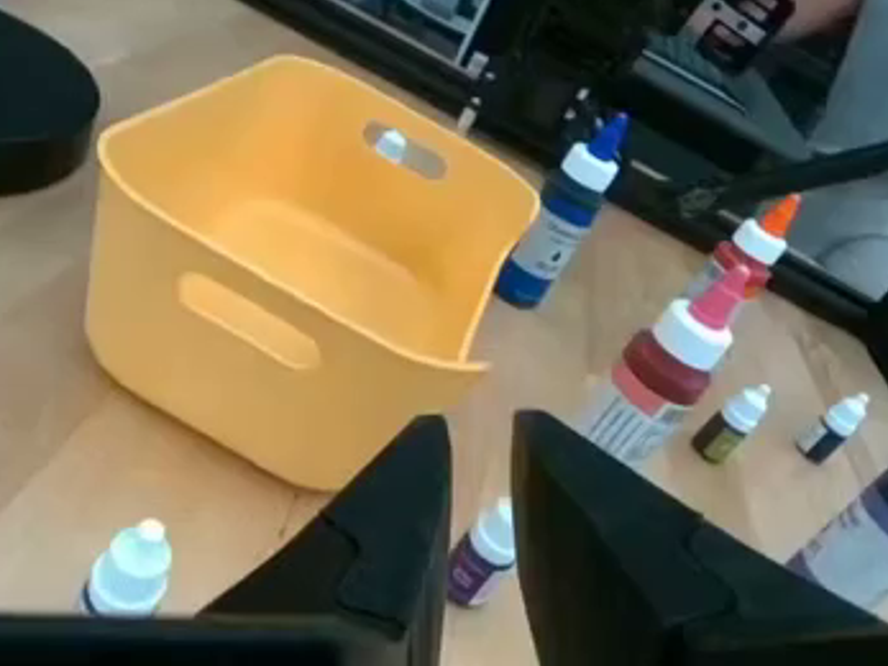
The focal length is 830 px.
Sweeping a vertical line from the image's left edge toward its right, would it reach the white cap at pixel (134, 564) before the small bottle at pixel (571, 193)?
yes
Is it correct to say that the white cap at pixel (134, 564) sits nearer to the camera than the small bottle at pixel (571, 193)?
yes
With a dark bar growing down from the image's top, would the small bottle at pixel (571, 193) stay uncovered longer than the white cap at pixel (134, 564)?
no
